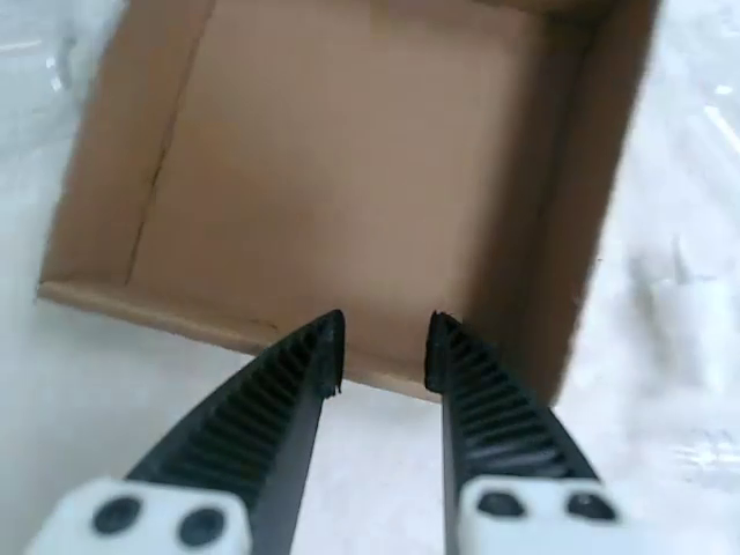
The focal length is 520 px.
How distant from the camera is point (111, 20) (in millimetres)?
216

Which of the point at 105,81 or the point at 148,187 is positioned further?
the point at 148,187

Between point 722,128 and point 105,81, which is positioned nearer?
point 105,81

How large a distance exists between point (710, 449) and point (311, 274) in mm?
167

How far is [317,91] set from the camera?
21.1 cm

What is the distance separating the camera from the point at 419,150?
0.208 metres

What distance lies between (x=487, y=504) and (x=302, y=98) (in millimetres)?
177

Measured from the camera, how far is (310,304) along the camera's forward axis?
20.5 centimetres

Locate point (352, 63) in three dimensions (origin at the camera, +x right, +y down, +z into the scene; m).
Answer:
(-0.012, -0.087, 0.212)

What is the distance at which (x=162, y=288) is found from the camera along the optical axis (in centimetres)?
20.6

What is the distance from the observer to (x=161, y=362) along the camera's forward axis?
0.202 meters

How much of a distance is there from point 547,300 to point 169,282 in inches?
5.68

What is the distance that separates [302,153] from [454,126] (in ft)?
0.204

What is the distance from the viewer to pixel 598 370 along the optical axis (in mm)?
202

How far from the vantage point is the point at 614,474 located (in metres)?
0.199

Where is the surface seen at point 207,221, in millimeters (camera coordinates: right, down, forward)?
(-69, -23, 209)

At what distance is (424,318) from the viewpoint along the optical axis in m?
0.205

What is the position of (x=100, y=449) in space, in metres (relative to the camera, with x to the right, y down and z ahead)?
(-0.107, 0.065, 0.199)

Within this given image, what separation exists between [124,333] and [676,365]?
0.695ft

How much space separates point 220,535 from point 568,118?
19.4 centimetres
